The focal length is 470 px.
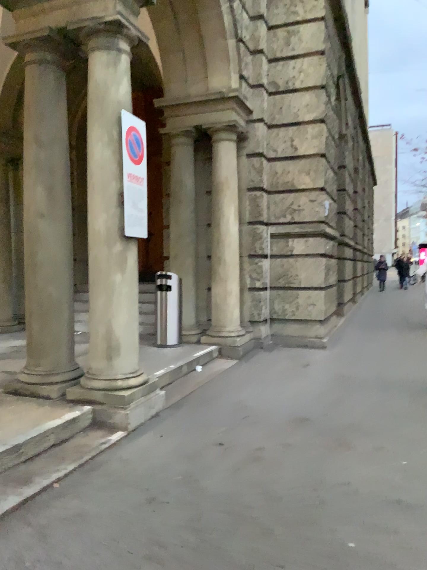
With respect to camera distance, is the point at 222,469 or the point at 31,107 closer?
the point at 222,469

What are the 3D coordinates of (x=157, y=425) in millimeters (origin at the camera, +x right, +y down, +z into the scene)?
(-444, 1188, 3840)

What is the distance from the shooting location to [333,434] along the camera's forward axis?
3.66 m

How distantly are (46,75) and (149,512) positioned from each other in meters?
3.57

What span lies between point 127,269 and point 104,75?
1.59 metres

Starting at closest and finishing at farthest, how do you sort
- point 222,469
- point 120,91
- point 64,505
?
point 64,505 → point 222,469 → point 120,91

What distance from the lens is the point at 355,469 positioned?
306cm

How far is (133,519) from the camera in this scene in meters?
2.48

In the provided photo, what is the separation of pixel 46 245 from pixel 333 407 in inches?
115

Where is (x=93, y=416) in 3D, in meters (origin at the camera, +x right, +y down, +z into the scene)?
(-0.96, 1.10, 3.79)

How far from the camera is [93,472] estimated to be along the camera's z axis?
118 inches

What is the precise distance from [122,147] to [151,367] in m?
1.95

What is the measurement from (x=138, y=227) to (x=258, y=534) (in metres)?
2.46

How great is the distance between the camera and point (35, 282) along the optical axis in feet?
13.6

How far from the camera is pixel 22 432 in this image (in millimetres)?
3191

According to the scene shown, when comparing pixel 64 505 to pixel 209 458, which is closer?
pixel 64 505

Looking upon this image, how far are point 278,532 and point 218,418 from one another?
1.67m

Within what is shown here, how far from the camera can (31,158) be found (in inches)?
160

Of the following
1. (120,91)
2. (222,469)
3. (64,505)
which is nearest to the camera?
(64,505)

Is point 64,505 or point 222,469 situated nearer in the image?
point 64,505

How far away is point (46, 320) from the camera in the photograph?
13.7ft

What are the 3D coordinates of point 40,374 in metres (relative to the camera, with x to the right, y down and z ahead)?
(-1.51, 0.83, 4.14)

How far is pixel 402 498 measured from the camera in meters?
2.70
